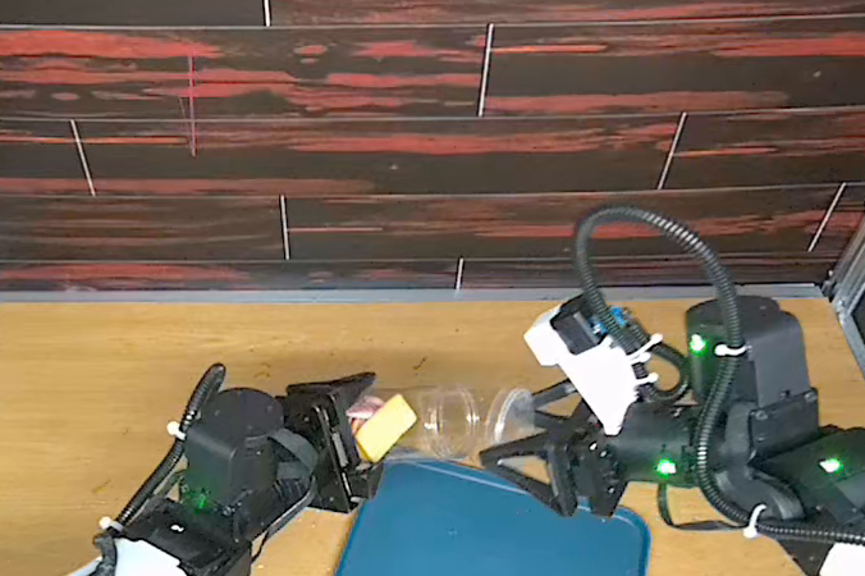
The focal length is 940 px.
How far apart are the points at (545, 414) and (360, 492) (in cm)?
17.1
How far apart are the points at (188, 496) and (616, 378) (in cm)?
31.2
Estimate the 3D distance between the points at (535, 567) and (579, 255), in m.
0.484
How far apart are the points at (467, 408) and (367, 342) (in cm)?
39.5
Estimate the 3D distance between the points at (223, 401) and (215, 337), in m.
0.524
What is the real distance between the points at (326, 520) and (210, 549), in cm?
36.2
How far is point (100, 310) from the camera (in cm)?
122.8
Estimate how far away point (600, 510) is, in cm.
65.3
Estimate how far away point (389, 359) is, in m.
1.162
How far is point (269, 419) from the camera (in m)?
0.666
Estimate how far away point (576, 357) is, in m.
0.637
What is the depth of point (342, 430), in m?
0.758
